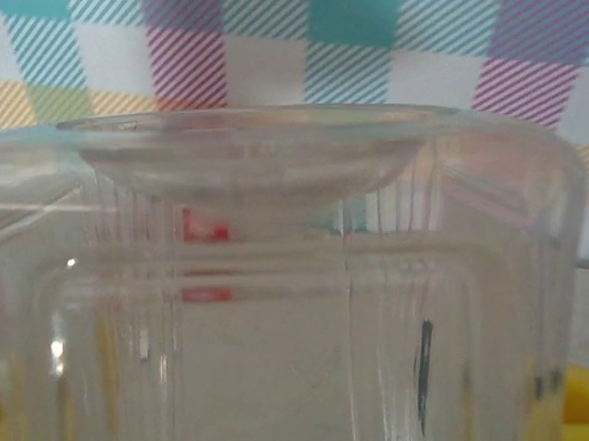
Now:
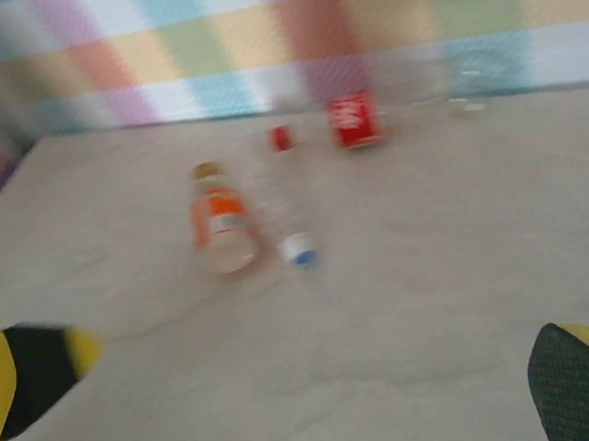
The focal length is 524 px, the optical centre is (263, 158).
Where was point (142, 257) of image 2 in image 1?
out of view
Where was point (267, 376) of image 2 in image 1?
out of view
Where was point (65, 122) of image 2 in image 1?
out of view
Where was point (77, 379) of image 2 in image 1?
out of view
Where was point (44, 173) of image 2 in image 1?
out of view
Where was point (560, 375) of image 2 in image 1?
on the gripper
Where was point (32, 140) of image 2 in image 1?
out of view
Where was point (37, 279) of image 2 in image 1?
out of view
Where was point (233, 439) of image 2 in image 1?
out of view
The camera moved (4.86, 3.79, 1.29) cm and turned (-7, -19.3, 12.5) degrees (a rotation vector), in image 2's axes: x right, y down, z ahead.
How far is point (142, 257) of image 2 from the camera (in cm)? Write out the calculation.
In image 1: out of view, so can't triangulate
Depth ~ 64.8 cm
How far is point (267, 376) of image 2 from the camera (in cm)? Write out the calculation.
In image 1: out of view, so can't triangulate
Depth ~ 47.8 cm
